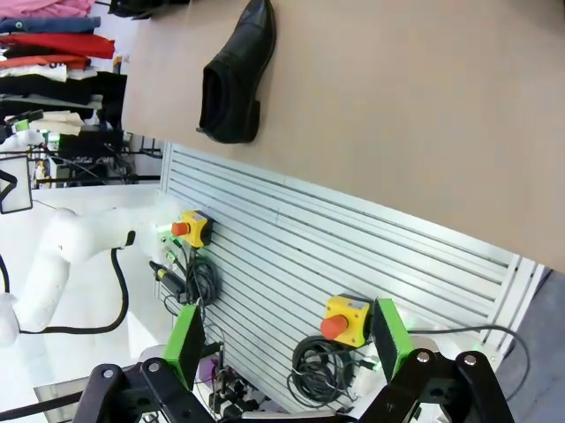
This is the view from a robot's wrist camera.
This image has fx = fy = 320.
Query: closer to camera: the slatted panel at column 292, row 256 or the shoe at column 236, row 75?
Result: the shoe
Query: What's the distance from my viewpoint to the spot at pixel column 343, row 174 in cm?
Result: 44.3 cm
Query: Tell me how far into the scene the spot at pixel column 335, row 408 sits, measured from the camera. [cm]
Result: 62.4 cm
